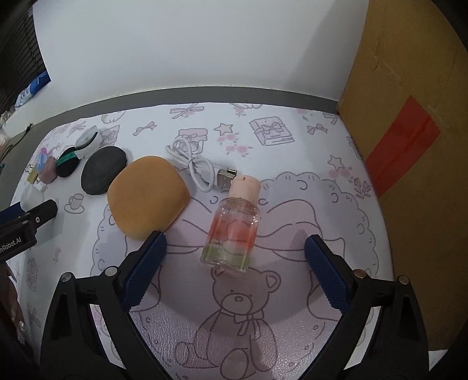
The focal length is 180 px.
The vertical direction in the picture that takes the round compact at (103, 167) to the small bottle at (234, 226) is down.
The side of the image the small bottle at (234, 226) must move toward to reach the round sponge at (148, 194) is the left.
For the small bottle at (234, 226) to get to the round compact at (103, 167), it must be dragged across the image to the left.
